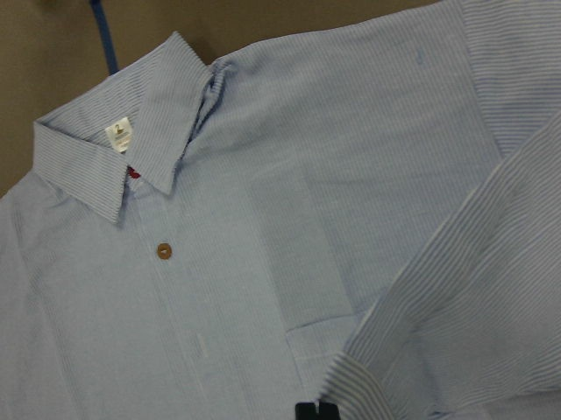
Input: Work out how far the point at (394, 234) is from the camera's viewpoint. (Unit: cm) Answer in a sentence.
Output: The picture puts the point at (394, 234) at a depth of 26.6 cm.
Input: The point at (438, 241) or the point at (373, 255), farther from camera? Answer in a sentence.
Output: Comparing how far the point at (438, 241) and the point at (373, 255) are from the camera, the farther is the point at (373, 255).
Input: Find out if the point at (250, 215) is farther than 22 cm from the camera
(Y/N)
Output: Y
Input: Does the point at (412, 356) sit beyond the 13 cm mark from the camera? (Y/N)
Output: Y
